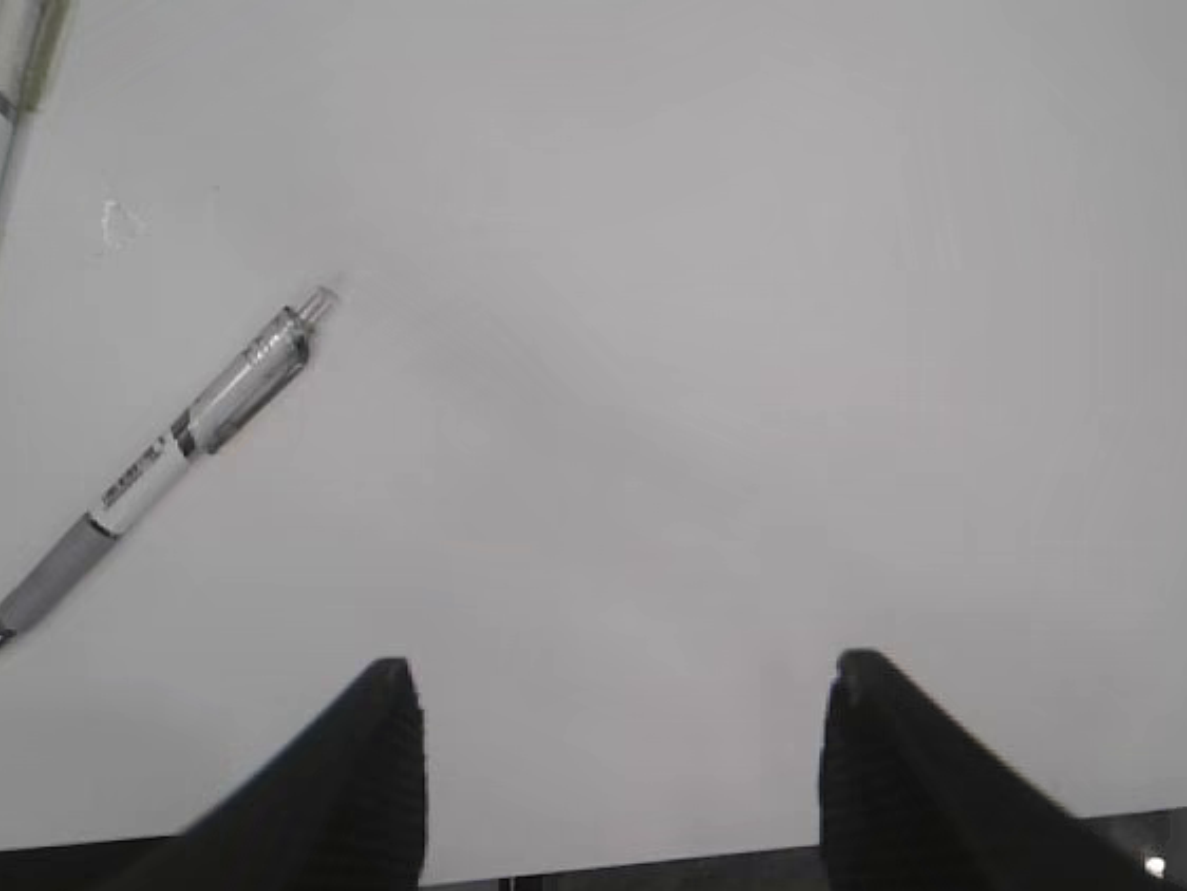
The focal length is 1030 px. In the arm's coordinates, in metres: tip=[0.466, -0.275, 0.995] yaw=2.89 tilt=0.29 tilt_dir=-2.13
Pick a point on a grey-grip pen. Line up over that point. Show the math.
Grey-grip pen: pixel (144, 484)
Where the gripper would land: (547, 447)
Offset right in the image ≈ -0.119 m
Offset up in the image ≈ -0.007 m
Image right, in the arm's axes = (cos(yaw), sin(yaw)) = (cos(2.89), sin(2.89)) = (-0.969, 0.249)
Image up, in the arm's axes = (-sin(yaw), cos(yaw)) = (-0.249, -0.969)
Move = offset right · image right + offset up · image up = -0.119 · (-0.969, 0.249) + (-0.007) · (-0.249, -0.969) = (0.117, -0.023) m
Target = tip + move = (0.466, -0.275) + (0.117, -0.023) = (0.583, -0.298) m
Distance to move = √(0.117² + (-0.023)²) = 0.119 m
Lined up before moving (within 0.02 m)? 0.119 ≥ 0.02, so no
